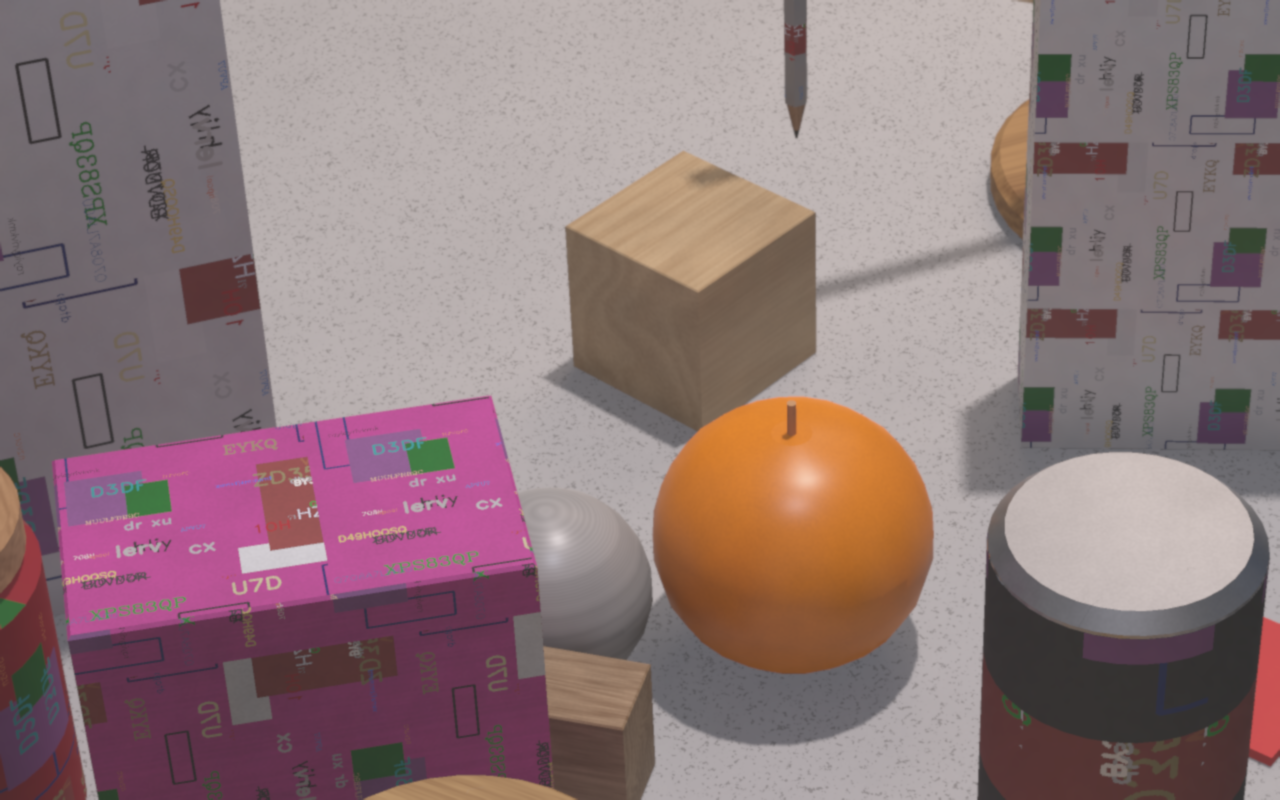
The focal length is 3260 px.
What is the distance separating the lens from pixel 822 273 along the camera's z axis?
1062mm

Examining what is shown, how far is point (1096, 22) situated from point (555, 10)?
346 mm

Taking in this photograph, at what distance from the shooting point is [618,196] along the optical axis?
100.5cm

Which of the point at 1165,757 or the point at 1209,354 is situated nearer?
the point at 1165,757

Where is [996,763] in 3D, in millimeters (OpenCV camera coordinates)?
(87, 88, 794)

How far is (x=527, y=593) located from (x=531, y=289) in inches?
13.62

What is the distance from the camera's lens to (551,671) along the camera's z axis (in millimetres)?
859

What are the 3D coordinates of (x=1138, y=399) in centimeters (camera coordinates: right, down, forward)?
(14.8, 0.0, 97.1)

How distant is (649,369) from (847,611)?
154mm

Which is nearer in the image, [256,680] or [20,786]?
[256,680]

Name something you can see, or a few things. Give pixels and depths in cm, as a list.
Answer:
- block (692, 289): 96.5 cm

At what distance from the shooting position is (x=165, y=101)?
0.853 meters

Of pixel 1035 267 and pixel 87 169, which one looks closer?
pixel 87 169

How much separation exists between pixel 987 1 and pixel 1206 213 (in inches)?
11.11

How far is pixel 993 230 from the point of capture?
42.42 inches

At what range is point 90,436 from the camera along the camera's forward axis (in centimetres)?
90.8

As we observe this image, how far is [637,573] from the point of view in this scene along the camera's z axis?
885 millimetres

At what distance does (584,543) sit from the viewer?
87.6 cm
